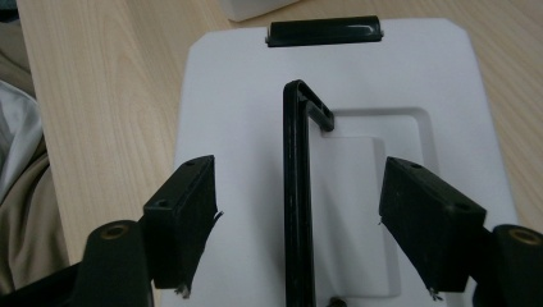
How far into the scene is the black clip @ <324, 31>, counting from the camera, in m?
0.170 m
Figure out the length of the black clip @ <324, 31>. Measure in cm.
6.8 cm
